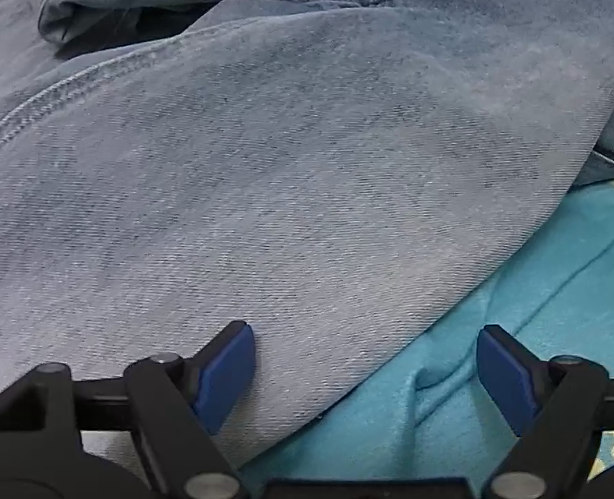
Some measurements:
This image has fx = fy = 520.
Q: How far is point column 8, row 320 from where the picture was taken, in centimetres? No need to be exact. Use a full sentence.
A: Point column 8, row 320 lies at roughly 15 cm from the camera.
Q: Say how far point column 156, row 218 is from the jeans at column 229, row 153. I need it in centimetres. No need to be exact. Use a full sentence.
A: The 3D distance between point column 156, row 218 and the jeans at column 229, row 153 comes to 3 cm.
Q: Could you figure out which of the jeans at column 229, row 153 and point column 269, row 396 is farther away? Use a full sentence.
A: Of the jeans at column 229, row 153 and point column 269, row 396, the more remote from the camera is the jeans at column 229, row 153.
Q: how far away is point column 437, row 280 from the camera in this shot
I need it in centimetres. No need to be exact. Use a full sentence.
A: The camera is separated from point column 437, row 280 by 17 cm.
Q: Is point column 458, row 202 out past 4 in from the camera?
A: Yes.
